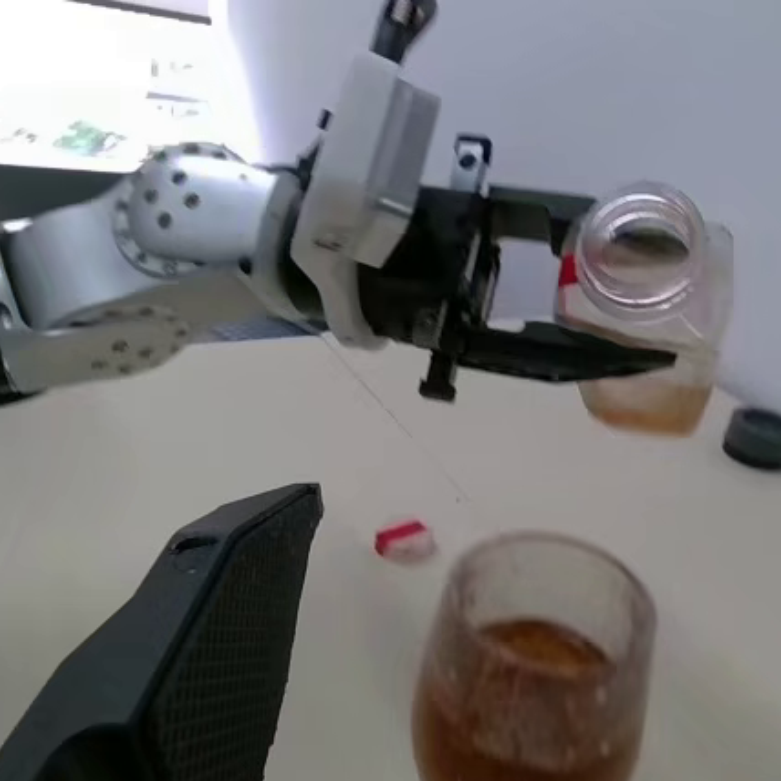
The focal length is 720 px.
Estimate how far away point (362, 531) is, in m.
0.495
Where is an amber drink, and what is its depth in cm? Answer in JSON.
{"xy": [522, 732], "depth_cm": 19.4}
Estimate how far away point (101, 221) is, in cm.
27.0
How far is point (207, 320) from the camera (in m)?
0.288
